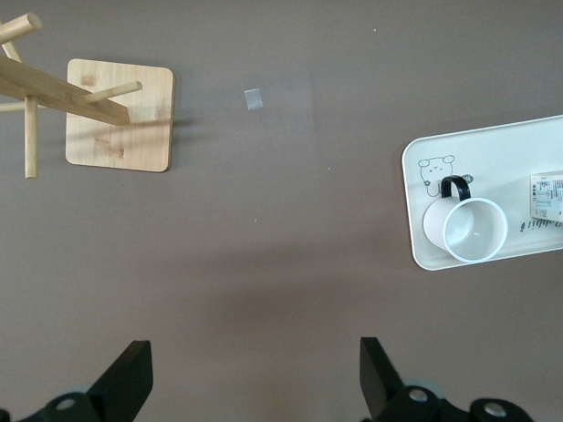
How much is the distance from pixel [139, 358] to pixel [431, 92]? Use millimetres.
570 millimetres.
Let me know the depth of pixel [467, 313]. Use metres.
0.603 metres.
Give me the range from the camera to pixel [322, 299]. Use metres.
0.595 metres.
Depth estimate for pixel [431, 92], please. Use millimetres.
560 millimetres.
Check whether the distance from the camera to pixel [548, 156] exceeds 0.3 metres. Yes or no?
Yes.
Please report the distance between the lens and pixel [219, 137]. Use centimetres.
56.2 centimetres.
